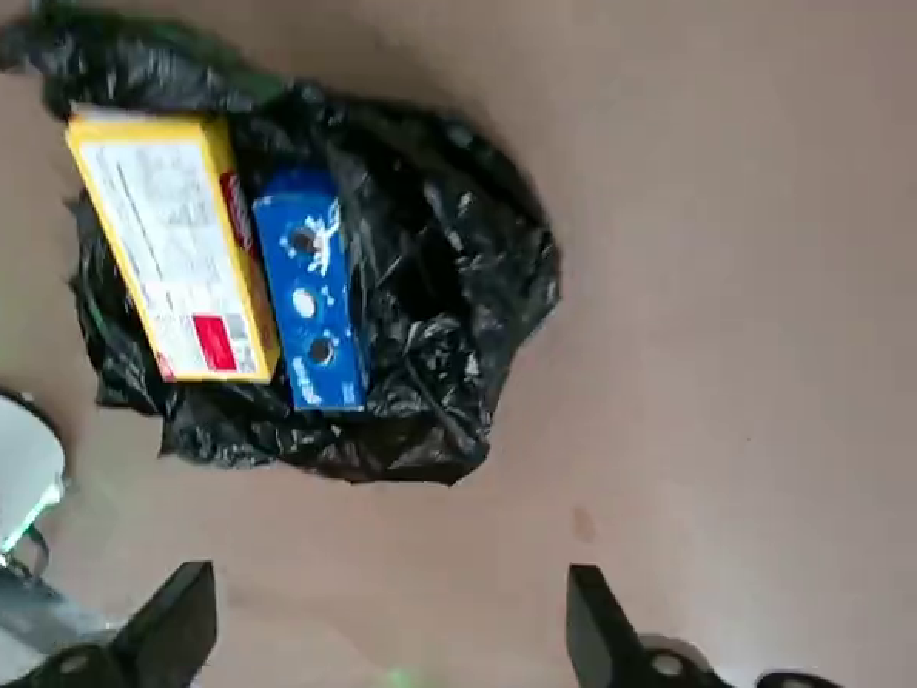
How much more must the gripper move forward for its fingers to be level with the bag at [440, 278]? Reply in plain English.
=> 21.0 centimetres or so.
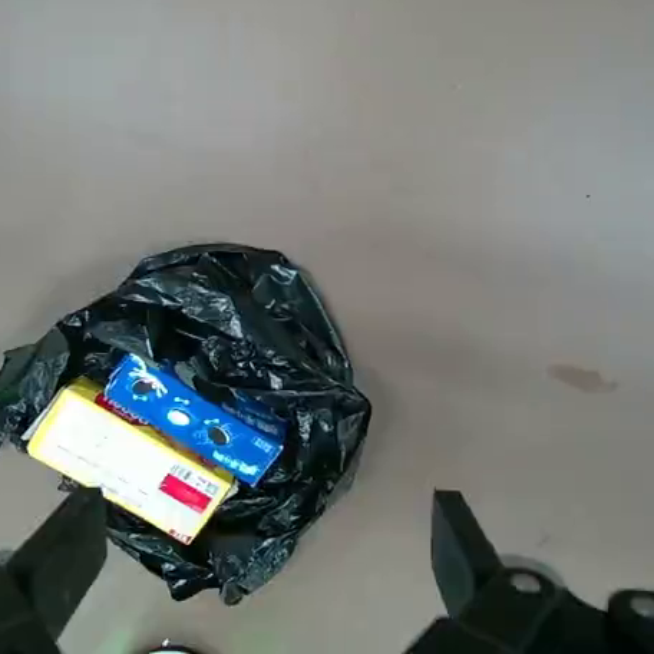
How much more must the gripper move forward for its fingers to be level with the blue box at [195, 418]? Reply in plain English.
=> 37.6 centimetres or so.
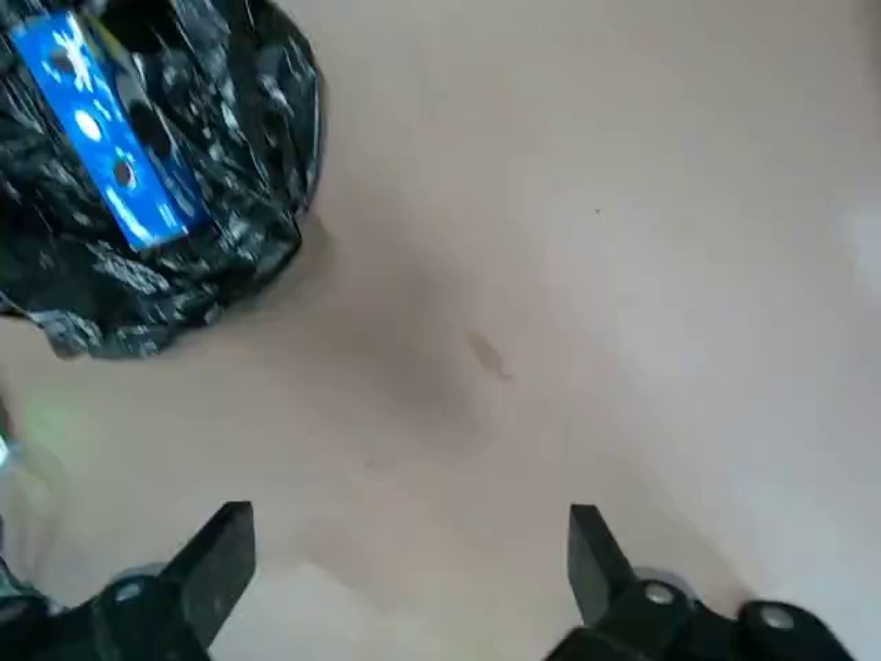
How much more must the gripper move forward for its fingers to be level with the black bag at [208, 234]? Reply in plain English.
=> 36.6 centimetres or so.
